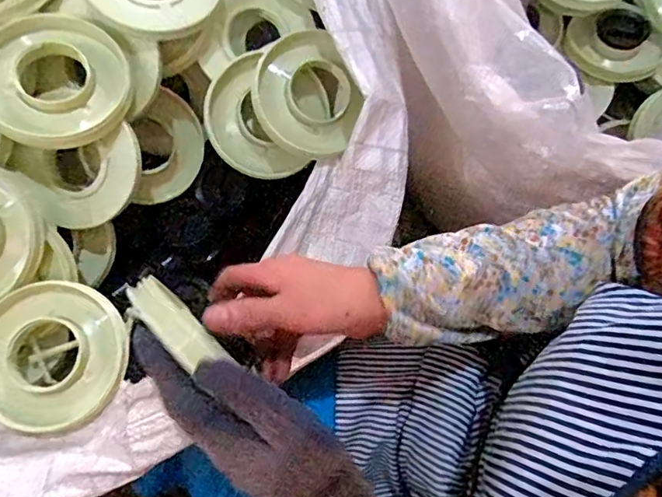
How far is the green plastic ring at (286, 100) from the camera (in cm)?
54.6
